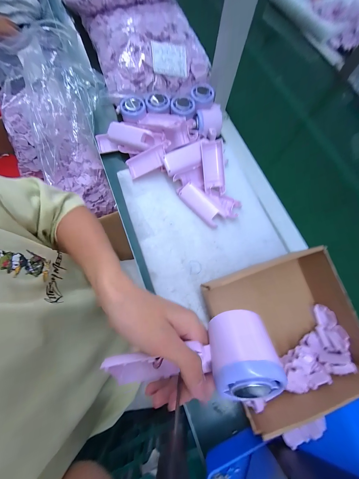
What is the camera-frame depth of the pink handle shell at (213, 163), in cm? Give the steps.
Edge pixels: (216, 140), (220, 195)
Actual size across the view ~ 11.2 cm
Apparent size = sqrt((220 - 216)**2 + (195 - 140)**2) = 55 px
Focal length ~ 180 px
Distance = focal length * actual size / apparent size = 180 * 11.2 / 55 = 36.7 cm
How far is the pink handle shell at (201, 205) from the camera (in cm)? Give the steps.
Edge pixels: (179, 190), (216, 225)
Actual size across the view ~ 10.6 cm
Apparent size = sqrt((216 - 179)**2 + (225 - 190)**2) = 51 px
Distance = focal length * actual size / apparent size = 180 * 10.6 / 51 = 37.4 cm
